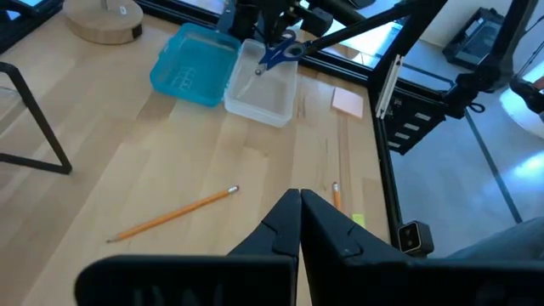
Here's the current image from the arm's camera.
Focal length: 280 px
the orange pencil at (165, 218) horizontal offset from tool tip:
16.2 cm left
